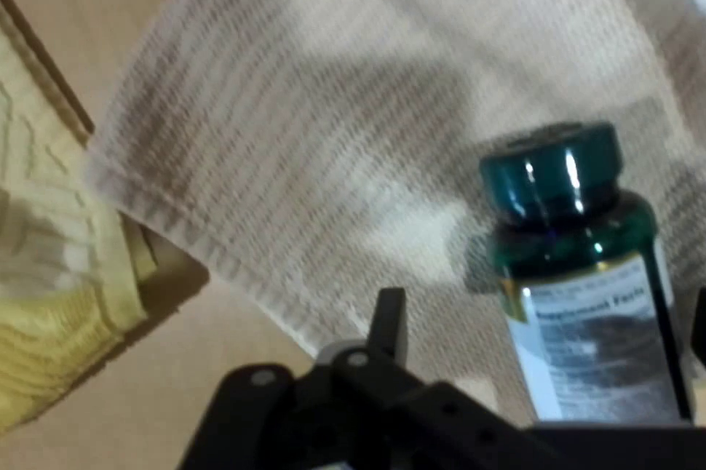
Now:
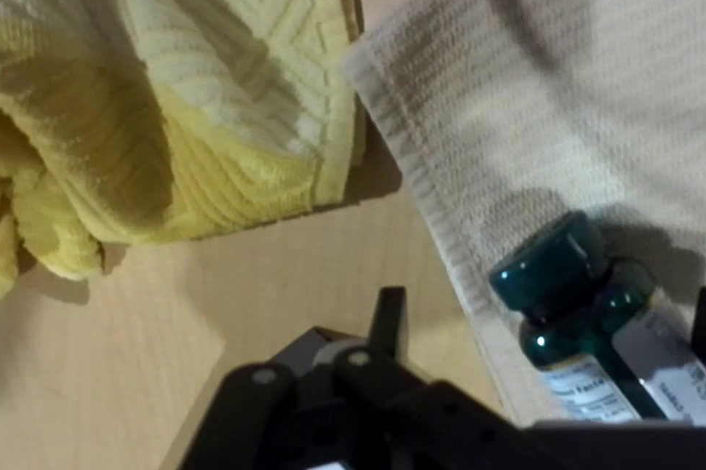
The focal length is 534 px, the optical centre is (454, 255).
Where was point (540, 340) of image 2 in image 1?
moved
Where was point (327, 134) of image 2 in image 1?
[97, 255]
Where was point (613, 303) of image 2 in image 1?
moved
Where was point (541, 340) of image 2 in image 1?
moved
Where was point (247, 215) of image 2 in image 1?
[57, 374]
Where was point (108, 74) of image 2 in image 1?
out of view
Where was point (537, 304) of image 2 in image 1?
moved
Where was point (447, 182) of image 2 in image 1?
[249, 252]
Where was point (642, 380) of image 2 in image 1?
moved
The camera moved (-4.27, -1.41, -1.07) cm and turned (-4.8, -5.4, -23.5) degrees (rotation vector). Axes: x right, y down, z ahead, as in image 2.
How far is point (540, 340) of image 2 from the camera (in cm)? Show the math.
Same point in image 1: it moved, so can't triangulate
Depth by eye ≈ 17.1 cm
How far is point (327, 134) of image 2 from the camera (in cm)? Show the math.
Same point in image 1: (97, 255)
Lens distortion: small
Corrected for the turn = (97, 255) rotated by (4.8, 5.4, 23.5) degrees = (197, 86)
Disparity in x = 197 - 327 = -130 px
Pixels from centre = 197 - 454 = -257 px
Depth = (focal length * move right - pixels from centre * move ahead) / disparity = (534 * (-4.27) - (-257) * (-1.07)) / (-130) = (-2280.18 - 274.99) / (-130) = -2555.17 / (-130) = 19.7 cm
